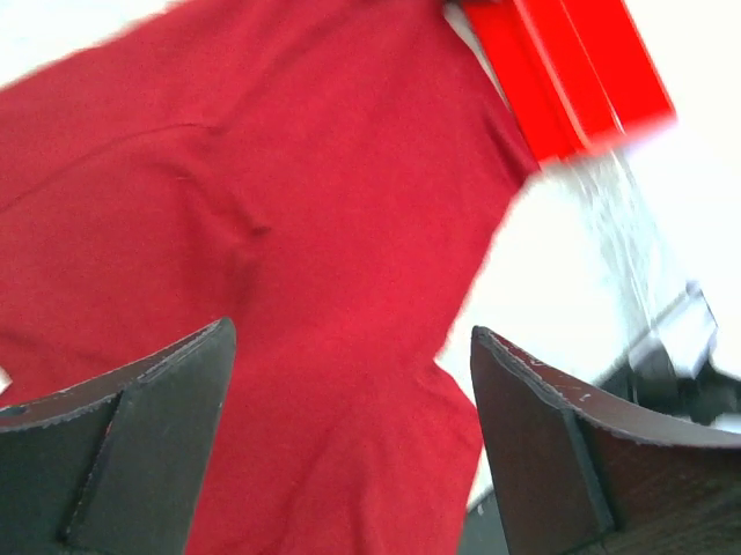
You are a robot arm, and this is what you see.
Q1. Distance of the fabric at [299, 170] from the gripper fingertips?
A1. 289mm

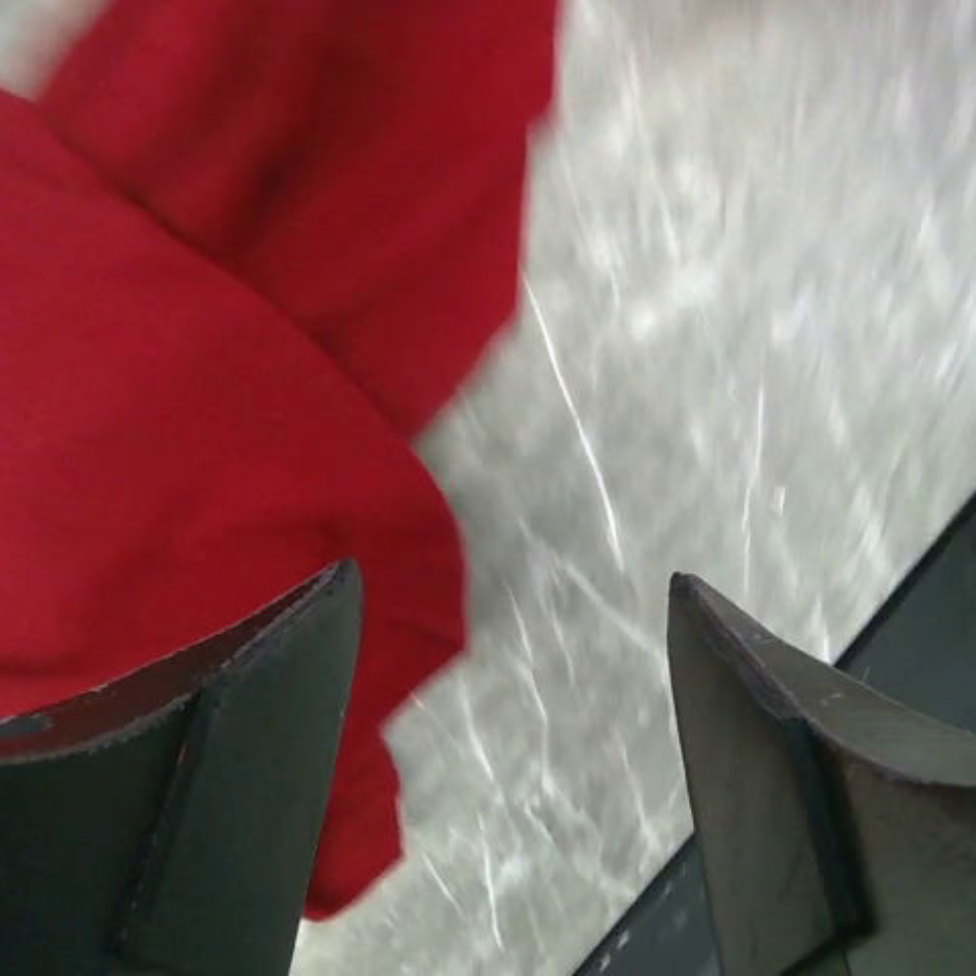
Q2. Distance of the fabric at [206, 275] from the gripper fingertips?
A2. 164mm

